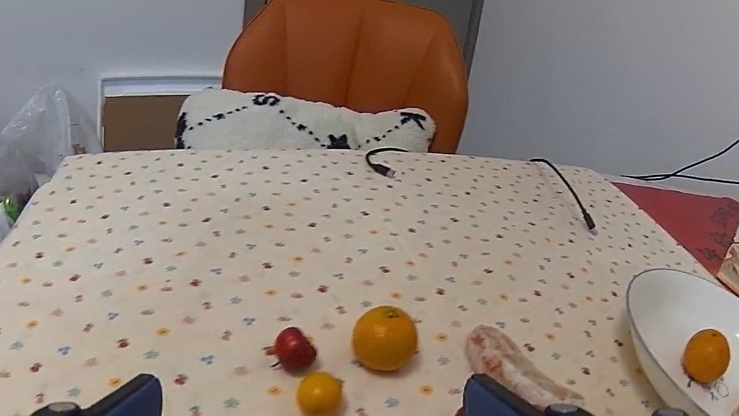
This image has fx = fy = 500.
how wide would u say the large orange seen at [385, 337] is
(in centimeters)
3.9 centimeters
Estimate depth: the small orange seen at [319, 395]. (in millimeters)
248 millimeters
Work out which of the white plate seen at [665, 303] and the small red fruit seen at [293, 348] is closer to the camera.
the small red fruit
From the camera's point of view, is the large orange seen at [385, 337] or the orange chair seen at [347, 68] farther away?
the orange chair
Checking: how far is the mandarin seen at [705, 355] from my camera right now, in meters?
0.280 meters
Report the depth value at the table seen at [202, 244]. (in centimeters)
37.9 centimeters
